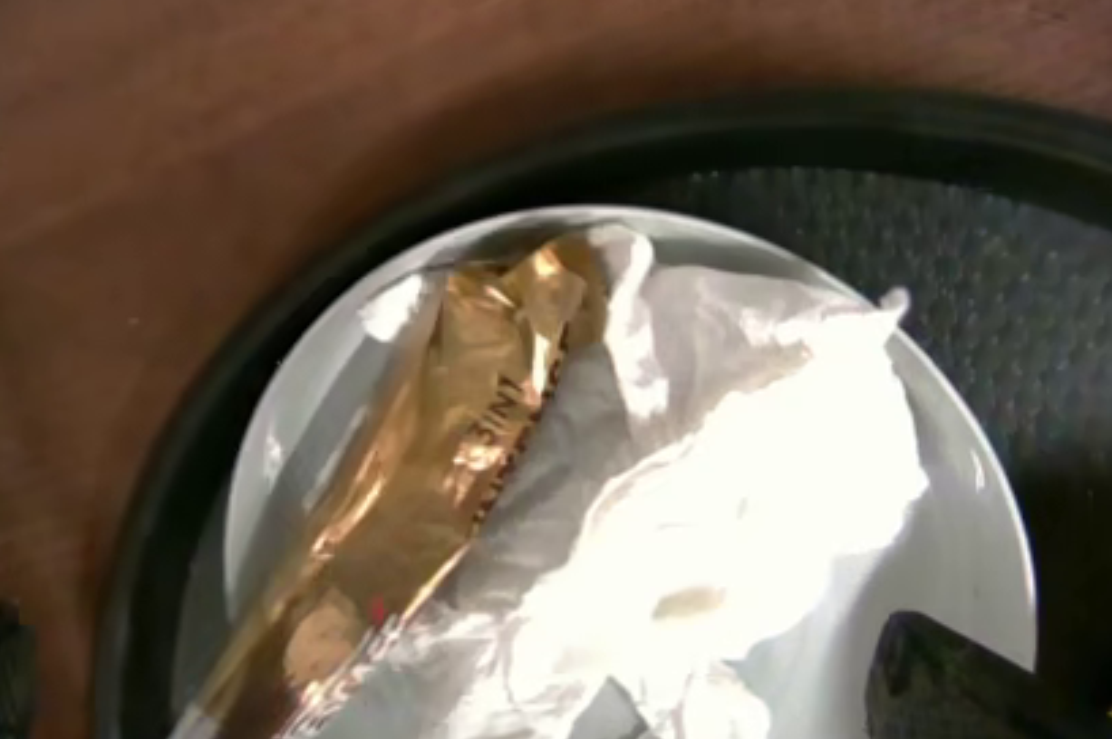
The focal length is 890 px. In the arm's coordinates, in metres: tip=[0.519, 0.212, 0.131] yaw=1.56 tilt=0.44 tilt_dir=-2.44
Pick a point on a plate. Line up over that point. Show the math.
Plate: pixel (952, 574)
Going straight down, the gripper lands at: (582, 454)
Gap right in the picture ≈ 0.077 m
Gap up in the picture ≈ -0.028 m
Picture right, in the arm's axes = (cos(yaw), sin(yaw)) = (cos(1.56), sin(1.56)) = (0.011, 1.000)
Picture up, in the arm's axes = (-sin(yaw), cos(yaw)) = (-1.000, 0.011)
Move = gap right × picture right + gap up × picture up = 0.077 × (0.011, 1.000) + (-0.028) × (-1.000, 0.011) = (0.029, 0.077) m
New position = tip + move = (0.519, 0.212) + (0.029, 0.077) = (0.548, 0.289) m
Length of the move = √(0.029² + 0.077²) = 0.082 m
Lined up before moving (within 0.02 m)? 0.082 ≥ 0.02, so no
